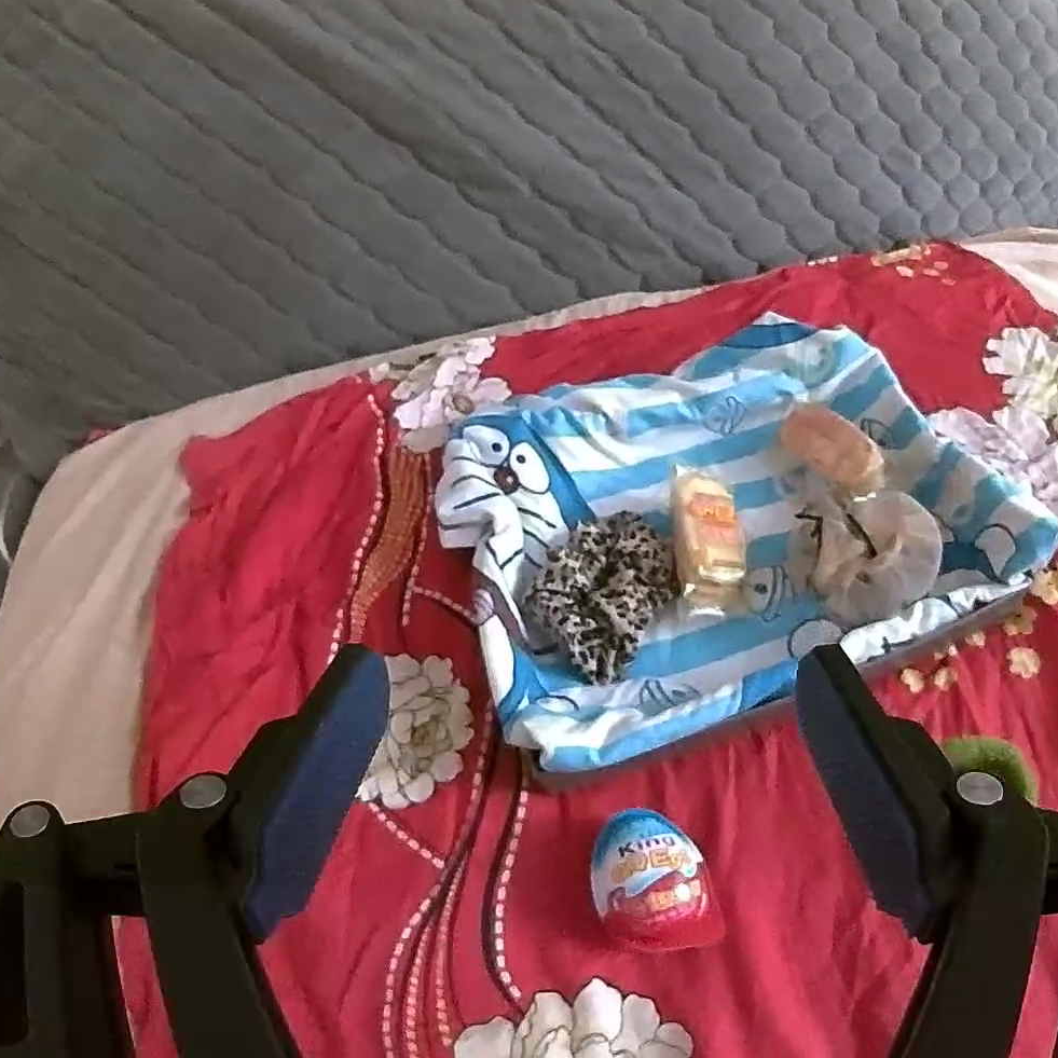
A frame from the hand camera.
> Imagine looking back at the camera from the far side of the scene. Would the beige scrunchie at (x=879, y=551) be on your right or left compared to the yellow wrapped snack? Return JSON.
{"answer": "left"}
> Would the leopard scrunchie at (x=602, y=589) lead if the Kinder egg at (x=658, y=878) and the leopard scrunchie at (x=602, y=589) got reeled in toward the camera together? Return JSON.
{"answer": "no"}
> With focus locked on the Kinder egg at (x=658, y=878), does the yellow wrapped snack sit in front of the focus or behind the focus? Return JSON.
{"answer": "behind the focus"}
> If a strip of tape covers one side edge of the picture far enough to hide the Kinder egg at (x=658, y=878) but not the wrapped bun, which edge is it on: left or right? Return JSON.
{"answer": "left"}
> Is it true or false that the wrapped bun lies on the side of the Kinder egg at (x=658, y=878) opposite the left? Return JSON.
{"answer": "true"}
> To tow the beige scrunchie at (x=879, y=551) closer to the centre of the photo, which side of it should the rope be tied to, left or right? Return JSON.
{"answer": "left"}
